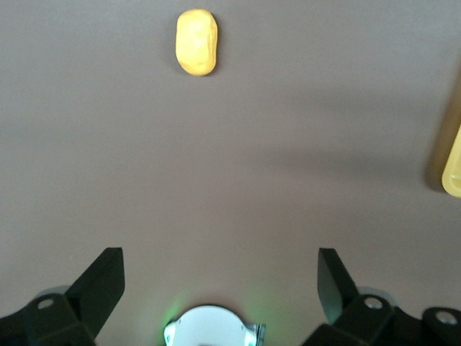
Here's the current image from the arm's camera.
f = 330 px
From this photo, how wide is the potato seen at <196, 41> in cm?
I'd estimate 5.9 cm.
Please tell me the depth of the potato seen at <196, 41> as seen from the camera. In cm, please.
Around 46.1 cm.
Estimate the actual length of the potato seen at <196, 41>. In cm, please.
9.2 cm or so.
